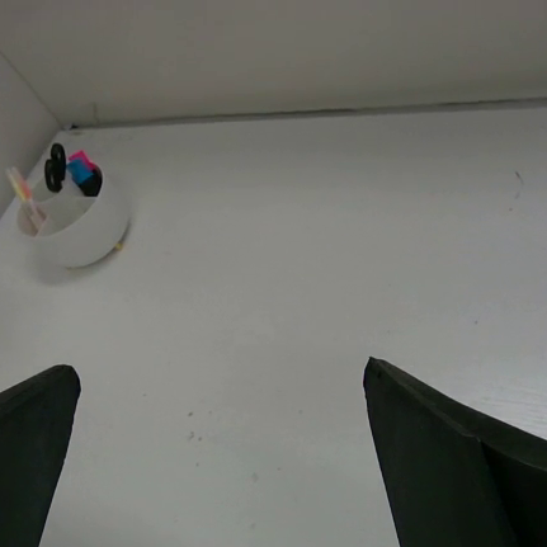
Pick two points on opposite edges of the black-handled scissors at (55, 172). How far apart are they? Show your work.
True size: about 6.5 cm
Opposite edges: (55, 144), (55, 192)
Apparent size = 192 - 144 = 48 px
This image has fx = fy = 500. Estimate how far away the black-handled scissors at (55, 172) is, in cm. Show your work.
Distance from the camera = focal length * true size / apparent size = 500 * 6.5 / 48 = 67.7 cm
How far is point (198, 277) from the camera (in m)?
0.679
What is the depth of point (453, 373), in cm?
49.9
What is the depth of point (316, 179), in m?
0.700
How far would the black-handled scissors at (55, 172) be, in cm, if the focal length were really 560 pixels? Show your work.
Distance from the camera = focal length * true size / apparent size = 560 * 6.5 / 48 = 75.8 cm
